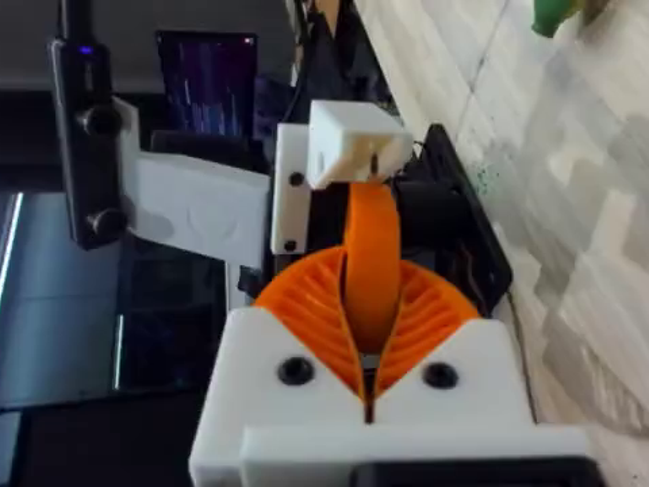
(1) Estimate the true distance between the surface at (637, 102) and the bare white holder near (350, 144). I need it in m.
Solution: approx 0.167 meters
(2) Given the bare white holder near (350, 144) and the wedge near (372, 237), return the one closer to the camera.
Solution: Going with the wedge.
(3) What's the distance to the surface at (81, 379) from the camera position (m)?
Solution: I'd estimate 4.856 meters.
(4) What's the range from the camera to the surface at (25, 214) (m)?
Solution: 5.227 meters, roughly.
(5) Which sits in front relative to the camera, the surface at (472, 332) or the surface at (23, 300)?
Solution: Should be the surface at (472, 332).
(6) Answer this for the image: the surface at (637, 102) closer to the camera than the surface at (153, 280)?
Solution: yes
